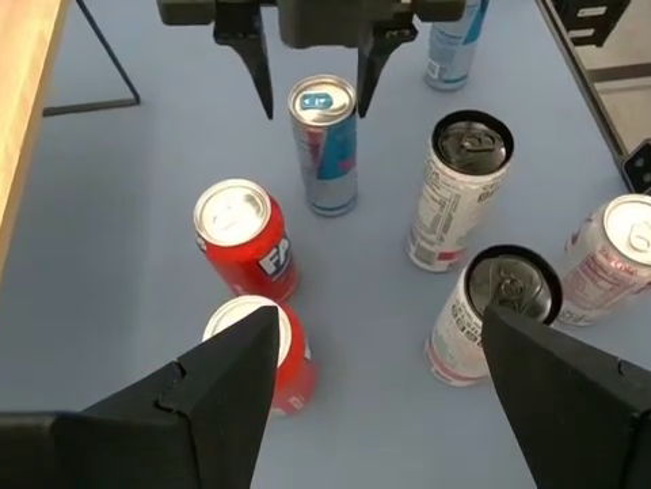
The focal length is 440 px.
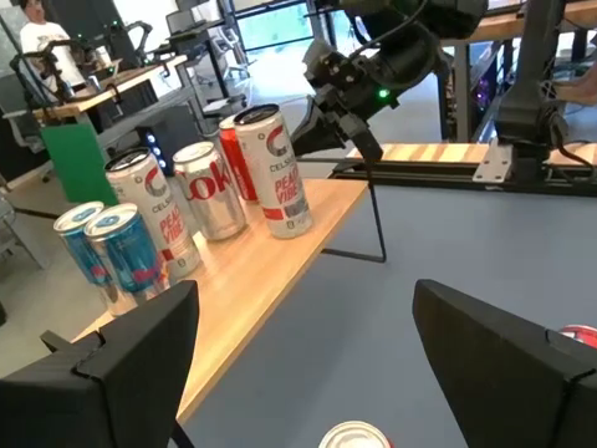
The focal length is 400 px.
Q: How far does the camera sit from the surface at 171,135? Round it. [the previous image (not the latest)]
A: 0.50 m.
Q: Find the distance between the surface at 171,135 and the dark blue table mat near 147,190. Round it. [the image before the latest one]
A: 0.08 m.
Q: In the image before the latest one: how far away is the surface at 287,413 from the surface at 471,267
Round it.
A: 0.19 m.
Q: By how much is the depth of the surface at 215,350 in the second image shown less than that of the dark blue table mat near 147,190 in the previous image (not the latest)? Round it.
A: 0.10 m.
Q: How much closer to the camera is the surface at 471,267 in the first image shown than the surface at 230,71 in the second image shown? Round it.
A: 2.72 m.
